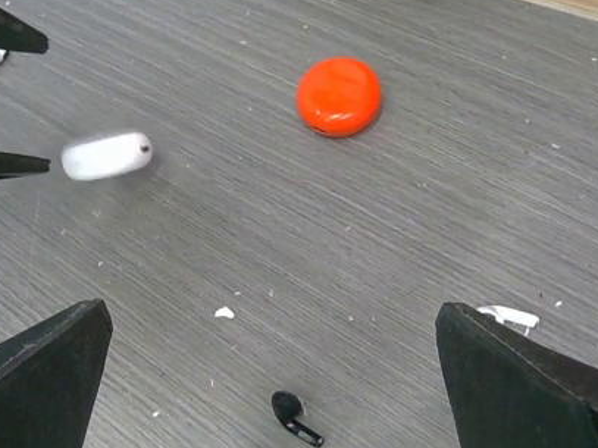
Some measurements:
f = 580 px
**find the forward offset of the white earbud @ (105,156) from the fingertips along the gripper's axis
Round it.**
Roughly 16cm.

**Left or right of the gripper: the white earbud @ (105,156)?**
Left.

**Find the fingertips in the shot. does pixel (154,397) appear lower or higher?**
Lower.

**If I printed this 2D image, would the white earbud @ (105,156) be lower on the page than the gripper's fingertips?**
No.

